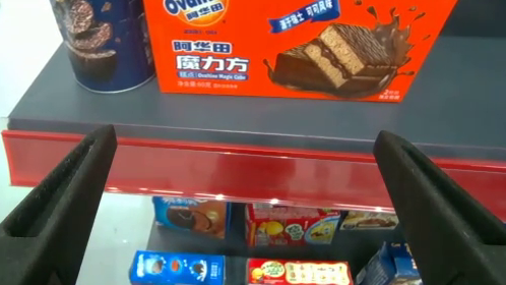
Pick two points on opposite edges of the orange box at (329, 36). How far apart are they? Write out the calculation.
Real span ≈ 17.8 cm
Endpoints: (150, 36), (436, 36)
Span in the image = 436 - 150 = 286 px
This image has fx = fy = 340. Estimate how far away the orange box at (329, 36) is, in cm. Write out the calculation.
Distance = focal length · real span / span in the image = 340 · 17.8 / 286 = 21.2 cm
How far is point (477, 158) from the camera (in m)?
0.22
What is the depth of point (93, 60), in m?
0.23
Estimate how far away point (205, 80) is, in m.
0.24
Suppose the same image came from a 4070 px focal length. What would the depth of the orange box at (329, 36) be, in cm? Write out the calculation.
Distance = focal length · real span / span in the image = 4070 · 17.8 / 286 = 253.3 cm
